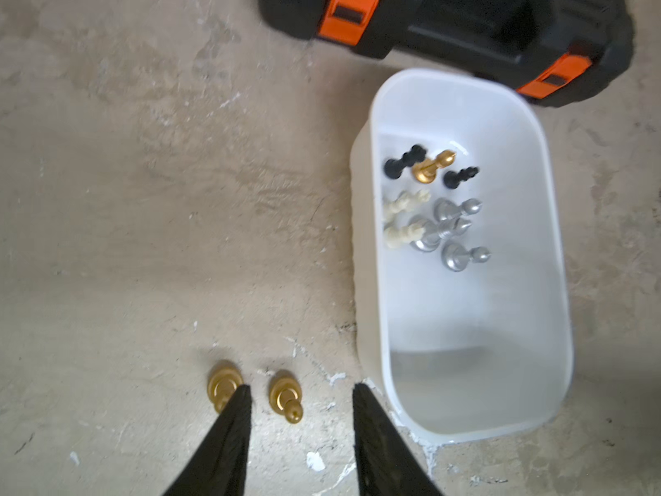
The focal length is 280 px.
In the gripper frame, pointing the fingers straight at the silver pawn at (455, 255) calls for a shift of 0.14 metres right and 0.04 metres down.
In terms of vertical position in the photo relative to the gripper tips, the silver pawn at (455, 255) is further up.
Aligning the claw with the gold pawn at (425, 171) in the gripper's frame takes 0.11 metres right and 0.03 metres up.
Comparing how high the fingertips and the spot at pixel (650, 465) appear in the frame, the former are higher.
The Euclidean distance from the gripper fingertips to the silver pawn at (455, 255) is 0.22 metres.
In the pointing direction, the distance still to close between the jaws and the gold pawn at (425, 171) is 0.20 metres.
